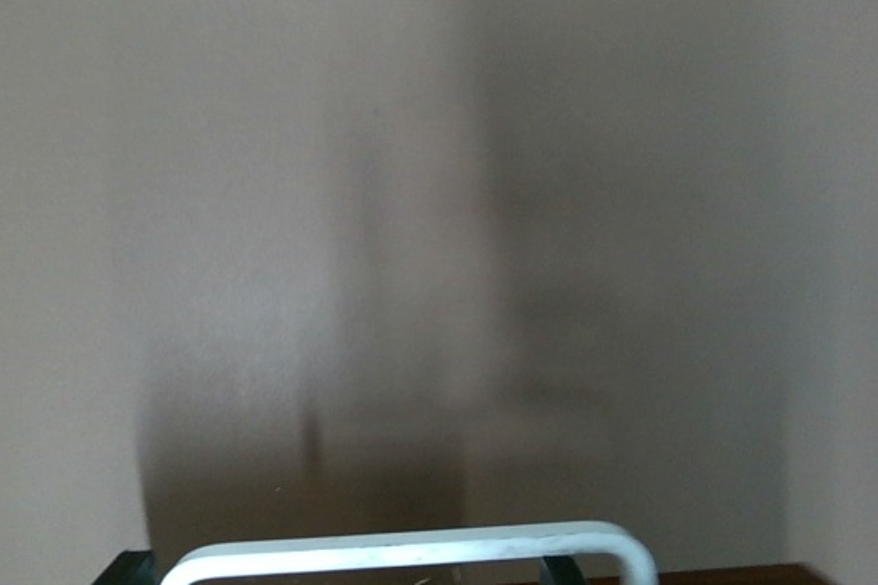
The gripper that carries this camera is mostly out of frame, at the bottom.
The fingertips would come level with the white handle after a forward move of two inches.
